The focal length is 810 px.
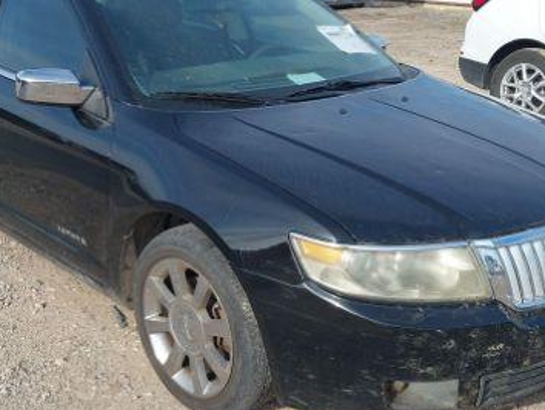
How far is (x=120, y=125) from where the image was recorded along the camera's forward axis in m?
3.14

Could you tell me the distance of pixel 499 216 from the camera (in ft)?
8.61

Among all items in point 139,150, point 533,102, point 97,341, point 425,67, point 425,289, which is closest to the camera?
point 425,289

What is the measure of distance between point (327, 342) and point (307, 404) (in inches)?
11.0

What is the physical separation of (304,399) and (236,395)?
0.28 m

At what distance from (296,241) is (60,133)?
4.42 ft

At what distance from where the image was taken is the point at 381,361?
2487 mm

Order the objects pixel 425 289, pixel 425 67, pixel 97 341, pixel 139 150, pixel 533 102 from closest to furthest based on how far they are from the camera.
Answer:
pixel 425 289 < pixel 139 150 < pixel 97 341 < pixel 533 102 < pixel 425 67

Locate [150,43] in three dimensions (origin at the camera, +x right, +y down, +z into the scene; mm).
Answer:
(-515, -677, 3405)

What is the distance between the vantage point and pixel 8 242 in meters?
4.66

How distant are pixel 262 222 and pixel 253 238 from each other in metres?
0.06

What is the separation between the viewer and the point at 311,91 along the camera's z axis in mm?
3504

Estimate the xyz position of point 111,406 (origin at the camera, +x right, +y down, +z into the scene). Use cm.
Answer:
(-62, 77, 312)

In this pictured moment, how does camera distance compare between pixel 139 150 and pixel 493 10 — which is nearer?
pixel 139 150

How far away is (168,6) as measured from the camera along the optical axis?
363 centimetres

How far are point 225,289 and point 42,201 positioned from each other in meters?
1.29

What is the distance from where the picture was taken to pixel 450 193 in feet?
8.85

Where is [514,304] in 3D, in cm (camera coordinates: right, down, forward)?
(75, 31, 254)

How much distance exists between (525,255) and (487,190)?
27 centimetres

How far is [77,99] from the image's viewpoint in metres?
3.22

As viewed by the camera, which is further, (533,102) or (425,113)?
(533,102)

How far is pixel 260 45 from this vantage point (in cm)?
375

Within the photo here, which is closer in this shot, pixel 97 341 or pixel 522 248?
pixel 522 248
